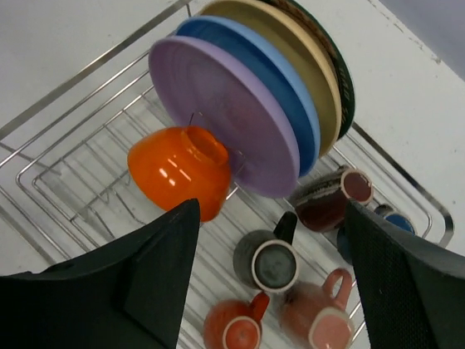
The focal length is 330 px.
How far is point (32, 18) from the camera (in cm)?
42.7
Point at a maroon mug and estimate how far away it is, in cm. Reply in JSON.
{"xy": [320, 201], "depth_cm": 36.5}
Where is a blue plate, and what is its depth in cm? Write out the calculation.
Location: (226, 33)
Edge pixels: (204, 16), (319, 147)
Apparent span = √((319 - 204)² + (147 - 16)²) = 174 px
Physical span ≈ 15.0 cm
Depth = focal length × physical span / apparent span = 330 × 15.0 / 174 = 28.4 cm
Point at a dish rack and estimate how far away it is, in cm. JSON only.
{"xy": [70, 199], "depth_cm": 38.8}
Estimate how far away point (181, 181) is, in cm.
30.9
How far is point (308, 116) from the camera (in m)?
0.272
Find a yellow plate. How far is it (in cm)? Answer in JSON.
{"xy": [268, 21], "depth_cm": 27.8}
